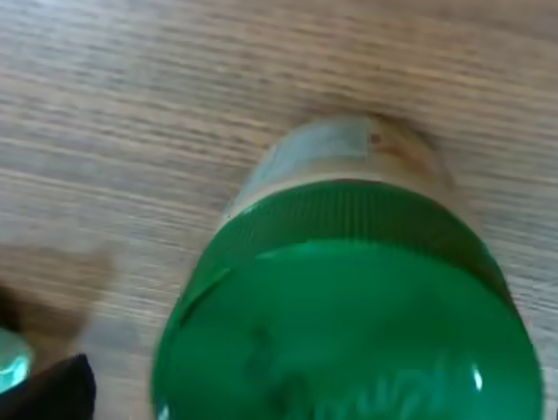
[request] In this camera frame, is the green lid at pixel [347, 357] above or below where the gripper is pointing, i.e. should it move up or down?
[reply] up
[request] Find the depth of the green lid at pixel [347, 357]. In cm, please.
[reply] 7.3
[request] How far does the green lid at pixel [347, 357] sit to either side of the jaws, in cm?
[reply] right: 0.3
